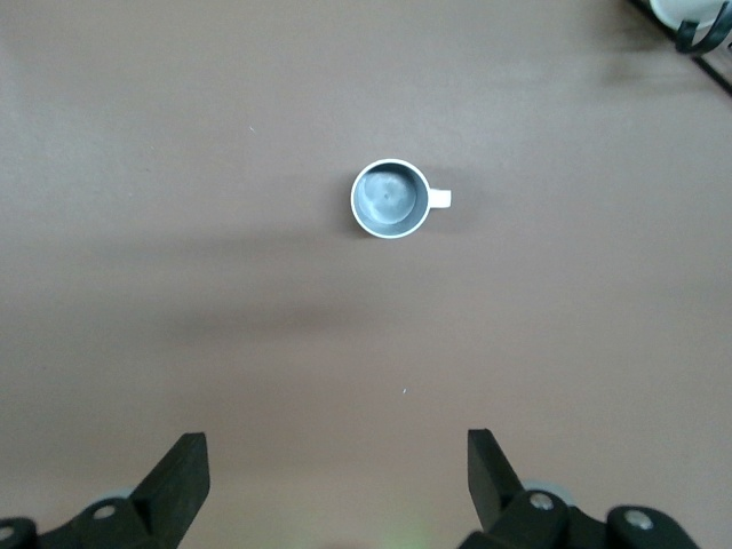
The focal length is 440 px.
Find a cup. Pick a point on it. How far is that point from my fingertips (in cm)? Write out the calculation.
Where the fingertips would meet: at (339, 437), depth ≈ 16.4 cm
Cup: at (392, 195), depth ≈ 54.1 cm
Ahead = object depth - fingertip depth = 54.1 - 16.4 = 37.7 cm
Right of the fingertips ≈ 4.0 cm
Down from the fingertips ≈ -15.9 cm
Straight-line distance = √(ahead² + right² + down²) = √(37.7² + 4.0² + (-15.9)²) = 41.1 cm
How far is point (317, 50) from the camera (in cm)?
51.7
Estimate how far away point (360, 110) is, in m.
0.53
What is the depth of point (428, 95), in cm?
52.7
